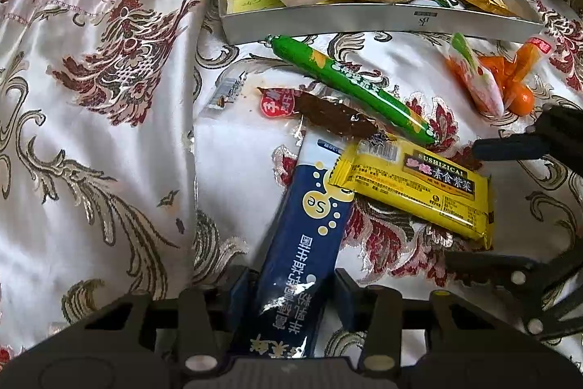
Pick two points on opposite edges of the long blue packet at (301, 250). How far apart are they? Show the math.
True span ~ 3.5 cm
Edges: (272, 240), (334, 262)
Span in pixels = sqrt((334 - 272)**2 + (262 - 240)**2) = 66 px
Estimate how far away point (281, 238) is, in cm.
15.7
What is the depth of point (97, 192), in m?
0.139
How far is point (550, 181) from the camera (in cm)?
18.0
